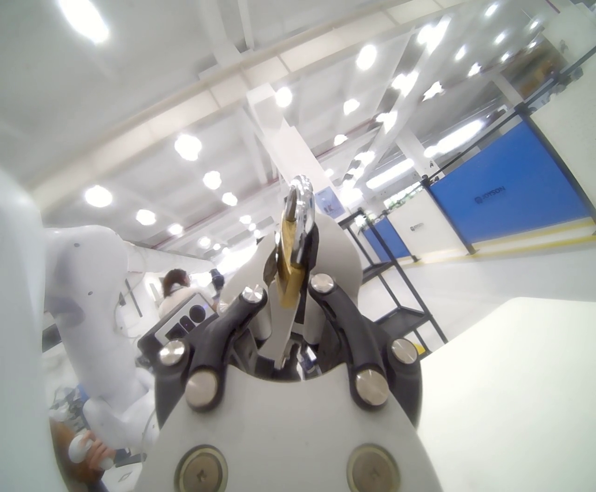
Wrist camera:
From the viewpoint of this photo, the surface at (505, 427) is 28 centimetres away.
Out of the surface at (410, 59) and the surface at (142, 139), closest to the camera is the surface at (142, 139).
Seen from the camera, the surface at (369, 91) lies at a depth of 386 centimetres.
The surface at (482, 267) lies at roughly 222 centimetres from the camera.
